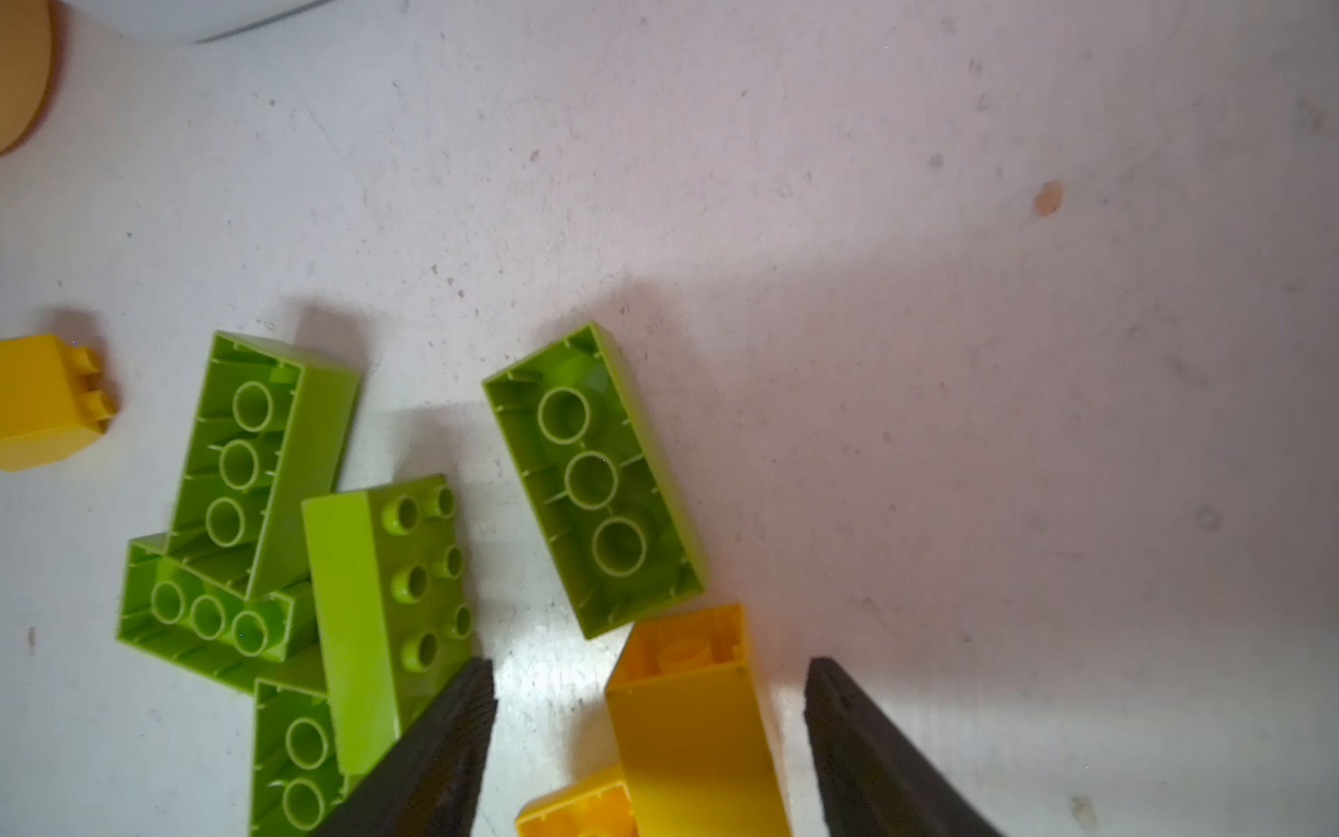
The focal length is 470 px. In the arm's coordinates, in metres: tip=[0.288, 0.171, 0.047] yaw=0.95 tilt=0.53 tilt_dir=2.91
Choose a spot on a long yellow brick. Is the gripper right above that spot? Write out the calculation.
Long yellow brick: at (696, 724)
Where the gripper would land: (640, 674)
Error right in the picture ≈ 0.011 m
Error up in the picture ≈ -0.009 m
Picture right, in the arm's axes = (cos(yaw), sin(yaw)) = (cos(0.95), sin(0.95)) = (0.582, 0.813)
Picture up, in the arm's axes = (-sin(yaw), cos(yaw)) = (-0.813, 0.582)
Move = error right * picture right + error up * picture up = 0.011 * (0.582, 0.813) + (-0.009) * (-0.813, 0.582) = (0.014, 0.004) m
Target = tip + move = (0.288, 0.171) + (0.014, 0.004) = (0.302, 0.175) m
Distance to move = sqrt(0.014^2 + 0.004^2) = 0.015 m
Lined up (within 0.02 m)? 0.015 < 0.02, so yes
